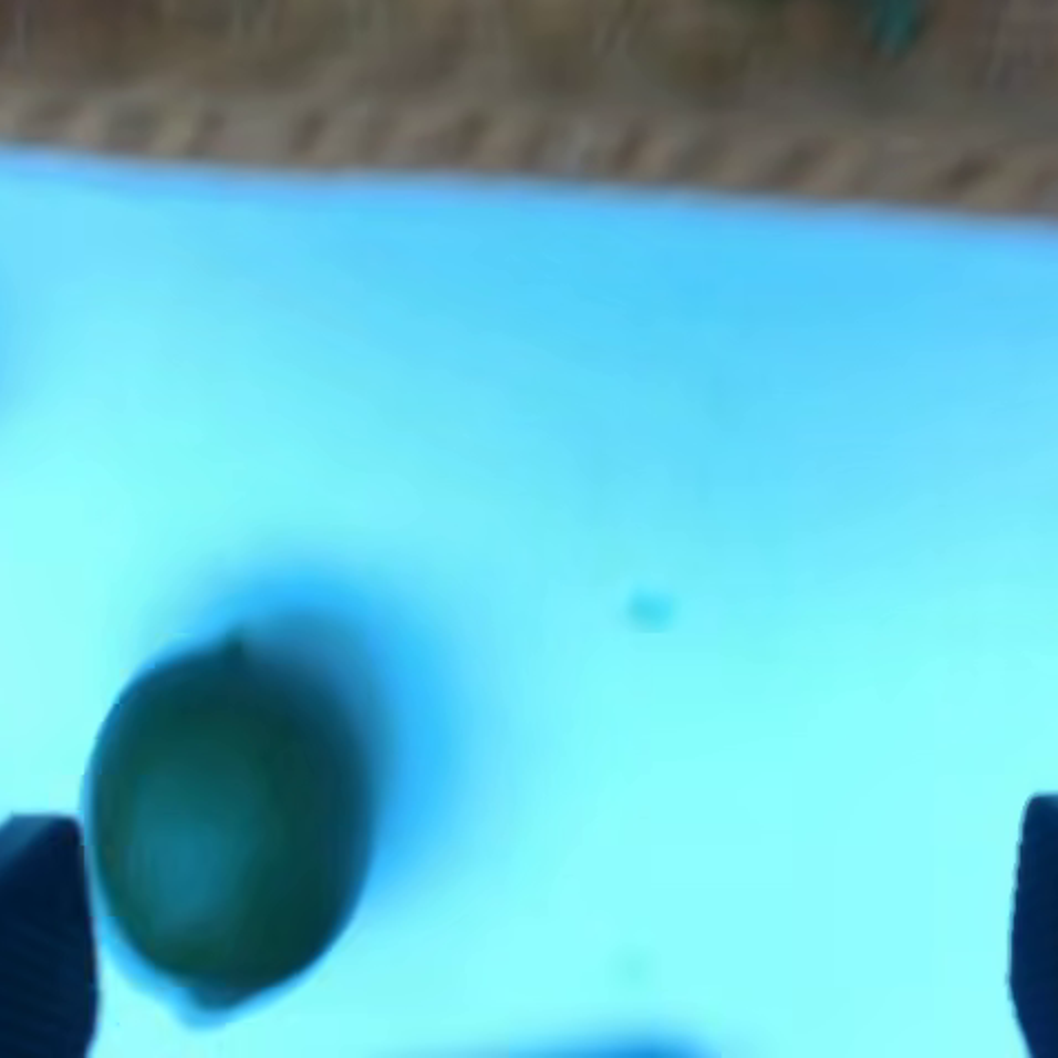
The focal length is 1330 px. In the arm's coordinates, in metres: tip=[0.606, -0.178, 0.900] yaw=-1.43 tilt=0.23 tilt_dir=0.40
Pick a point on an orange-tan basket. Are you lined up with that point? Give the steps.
Orange-tan basket: pixel (1003, 127)
Where the gripper would land: (573, 544)
Offset right in the picture ≈ 0.070 m
Offset up in the picture ≈ 0.079 m
Picture right, in the arm's axes = (cos(yaw), sin(yaw)) = (cos(-1.43), sin(-1.43)) = (0.140, -0.990)
Picture up, in the arm's axes = (-sin(yaw), cos(yaw)) = (0.990, 0.140)
Move = offset right × picture right + offset up × picture up = 0.070 × (0.140, -0.990) + 0.079 × (0.990, 0.140) = (0.088, -0.058) m
New position = tip + move = (0.606, -0.178) + (0.088, -0.058) = (0.694, -0.236) m
Distance to move = √(0.088² + (-0.058)²) = 0.105 m
Lined up (within 0.02 m)? 0.105 ≥ 0.02, so no
